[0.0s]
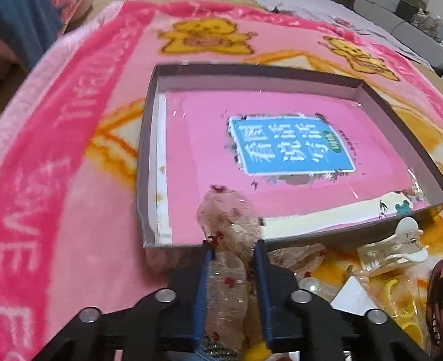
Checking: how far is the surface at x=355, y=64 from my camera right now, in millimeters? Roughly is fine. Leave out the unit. 459
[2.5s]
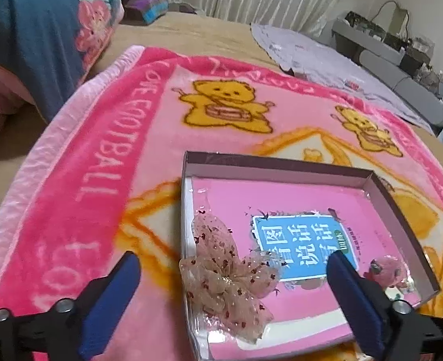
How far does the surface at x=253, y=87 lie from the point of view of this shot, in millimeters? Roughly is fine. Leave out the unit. 569
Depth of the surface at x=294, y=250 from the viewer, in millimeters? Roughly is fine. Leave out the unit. 259
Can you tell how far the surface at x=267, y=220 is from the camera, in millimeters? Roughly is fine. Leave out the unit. 288
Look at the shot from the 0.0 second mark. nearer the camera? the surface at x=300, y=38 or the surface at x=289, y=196 surface at x=289, y=196
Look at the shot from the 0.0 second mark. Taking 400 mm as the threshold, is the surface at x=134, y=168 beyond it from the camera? No.
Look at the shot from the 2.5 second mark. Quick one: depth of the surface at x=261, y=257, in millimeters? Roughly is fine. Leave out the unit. 224
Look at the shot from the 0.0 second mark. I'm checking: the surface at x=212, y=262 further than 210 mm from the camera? No.
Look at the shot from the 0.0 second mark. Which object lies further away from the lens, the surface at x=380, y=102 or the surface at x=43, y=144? surface at x=380, y=102
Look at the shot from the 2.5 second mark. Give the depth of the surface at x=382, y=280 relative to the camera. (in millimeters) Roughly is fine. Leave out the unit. 229
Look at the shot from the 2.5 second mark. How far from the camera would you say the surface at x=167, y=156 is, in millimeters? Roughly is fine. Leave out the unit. 335
